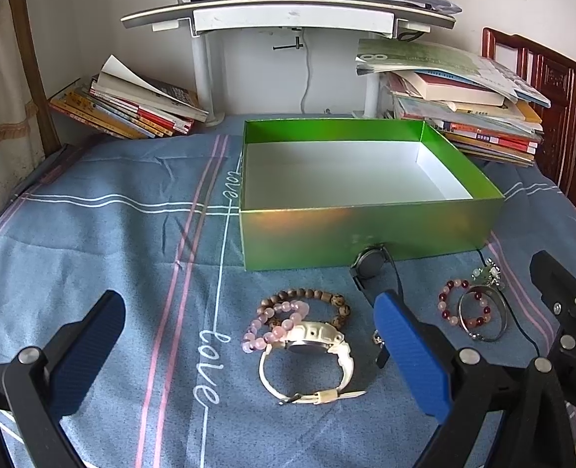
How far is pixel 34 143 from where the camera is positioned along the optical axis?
0.380 meters

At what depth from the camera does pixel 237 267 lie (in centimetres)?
29.4

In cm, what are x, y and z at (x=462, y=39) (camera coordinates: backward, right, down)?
(-53.7, 44.3, -44.4)

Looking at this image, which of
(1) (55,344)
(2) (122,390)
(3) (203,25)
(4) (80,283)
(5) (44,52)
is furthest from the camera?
(5) (44,52)

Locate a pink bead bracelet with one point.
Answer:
(273, 327)

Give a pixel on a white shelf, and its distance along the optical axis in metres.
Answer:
[288, 15], 0.286 metres

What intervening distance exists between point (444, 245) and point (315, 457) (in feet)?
0.774

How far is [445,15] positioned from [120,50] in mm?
643

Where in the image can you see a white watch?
(311, 352)

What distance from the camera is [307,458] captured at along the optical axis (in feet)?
0.534

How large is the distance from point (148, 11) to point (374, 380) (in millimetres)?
461

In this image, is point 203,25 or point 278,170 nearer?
point 203,25

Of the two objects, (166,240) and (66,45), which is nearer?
(166,240)

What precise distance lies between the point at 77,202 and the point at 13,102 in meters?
0.213

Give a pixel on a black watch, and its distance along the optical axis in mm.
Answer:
(370,265), 276 mm

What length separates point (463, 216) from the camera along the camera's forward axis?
269 mm

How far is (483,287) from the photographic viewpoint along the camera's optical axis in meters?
0.256

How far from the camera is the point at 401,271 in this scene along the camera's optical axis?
291 millimetres

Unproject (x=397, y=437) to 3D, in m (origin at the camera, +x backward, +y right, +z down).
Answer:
(-0.172, 0.082, 0.144)

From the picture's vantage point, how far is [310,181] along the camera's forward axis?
40.7 cm

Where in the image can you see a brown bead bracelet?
[311, 293]

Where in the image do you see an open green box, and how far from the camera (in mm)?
[368,233], 268 mm

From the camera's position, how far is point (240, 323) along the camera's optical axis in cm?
24.6
